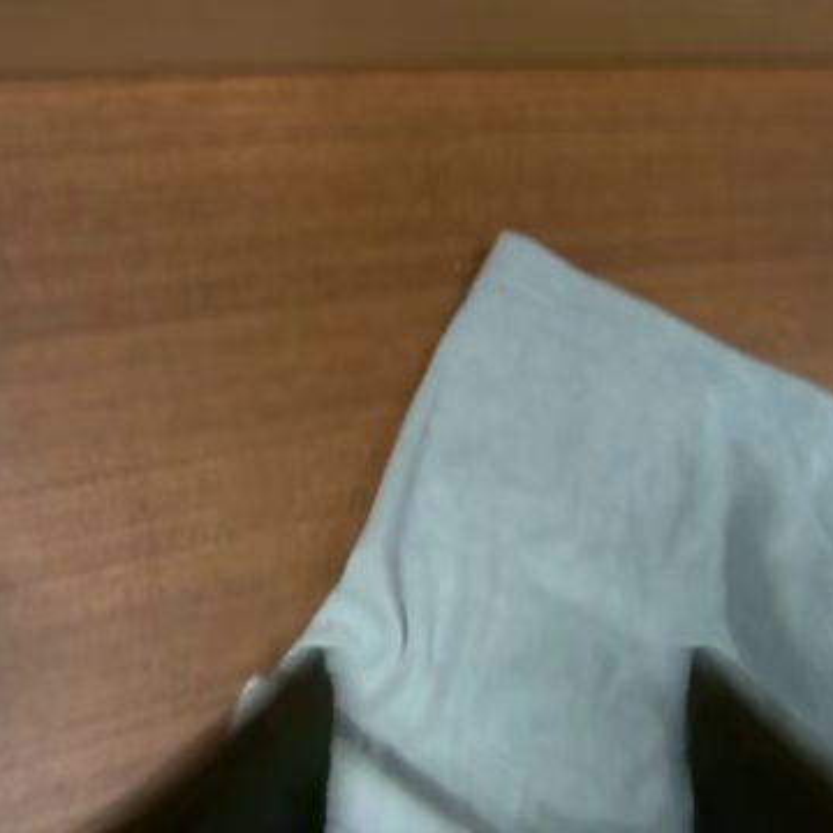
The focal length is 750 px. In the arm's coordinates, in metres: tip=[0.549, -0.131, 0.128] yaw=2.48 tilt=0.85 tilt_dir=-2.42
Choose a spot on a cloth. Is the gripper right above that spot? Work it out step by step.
Cloth: pixel (623, 524)
Where the gripper would land: (415, 697)
Offset right in the picture ≈ 0.067 m
Offset up in the picture ≈ 0.054 m
Picture right, in the arm's axes = (cos(yaw), sin(yaw)) = (cos(2.48), sin(2.48)) = (-0.789, 0.614)
Picture up, in the arm's axes = (-sin(yaw), cos(yaw)) = (-0.614, -0.789)
Move = offset right × picture right + offset up × picture up = 0.067 × (-0.789, 0.614) + 0.054 × (-0.614, -0.789) = (-0.086, -0.001) m
Target = tip + move = (0.549, -0.131) + (-0.086, -0.001) = (0.463, -0.132) m
Distance to move = √((-0.086)² + (-0.001)²) = 0.086 m
Lined up (within 0.02 m)? 0.086 ≥ 0.02, so no
